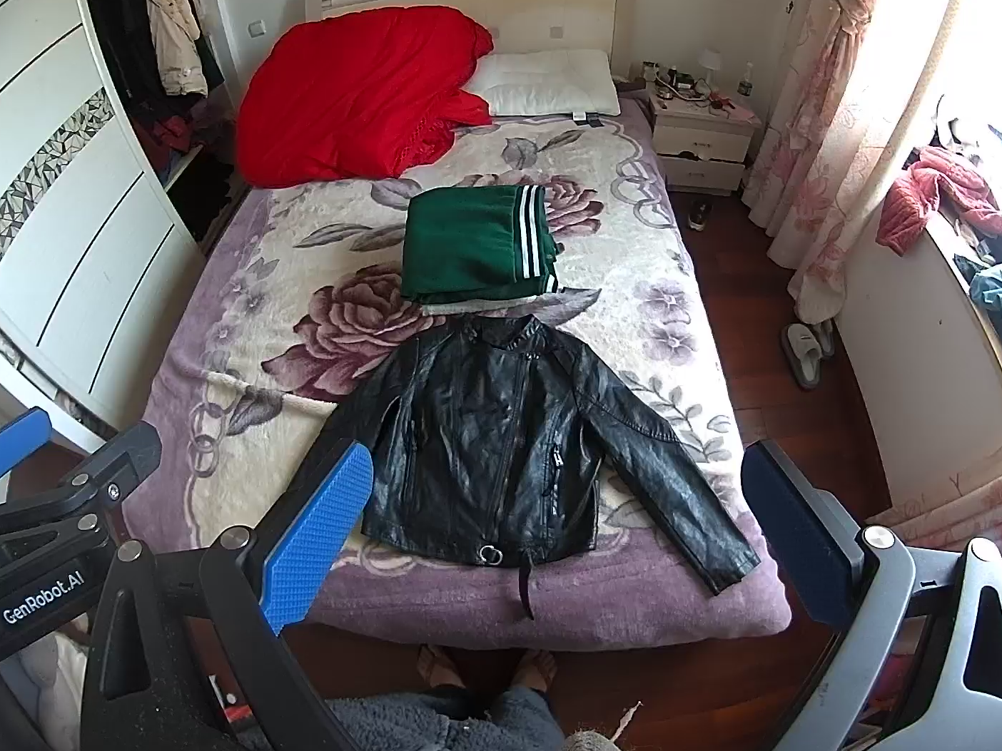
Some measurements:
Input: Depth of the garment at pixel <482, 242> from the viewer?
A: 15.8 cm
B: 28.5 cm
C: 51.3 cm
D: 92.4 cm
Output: D
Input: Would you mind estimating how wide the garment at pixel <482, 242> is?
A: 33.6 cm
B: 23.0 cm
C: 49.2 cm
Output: A
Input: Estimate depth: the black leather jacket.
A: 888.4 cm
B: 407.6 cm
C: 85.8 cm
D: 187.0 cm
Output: C
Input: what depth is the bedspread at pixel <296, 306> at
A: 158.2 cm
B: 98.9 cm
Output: B
